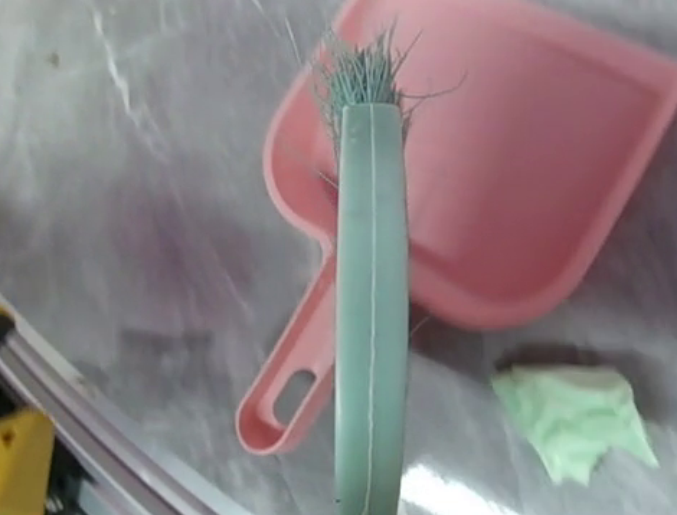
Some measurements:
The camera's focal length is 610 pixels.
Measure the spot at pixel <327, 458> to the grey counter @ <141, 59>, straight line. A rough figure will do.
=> About 25 cm apart.
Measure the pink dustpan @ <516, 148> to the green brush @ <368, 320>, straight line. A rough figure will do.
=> About 17 cm apart.
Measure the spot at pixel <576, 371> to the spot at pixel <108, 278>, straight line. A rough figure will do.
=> About 26 cm apart.
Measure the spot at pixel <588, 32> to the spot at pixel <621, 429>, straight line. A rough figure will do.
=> About 15 cm apart.
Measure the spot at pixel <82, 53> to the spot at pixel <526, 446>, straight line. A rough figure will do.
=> About 37 cm apart.
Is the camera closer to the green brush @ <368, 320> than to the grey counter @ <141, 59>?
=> yes
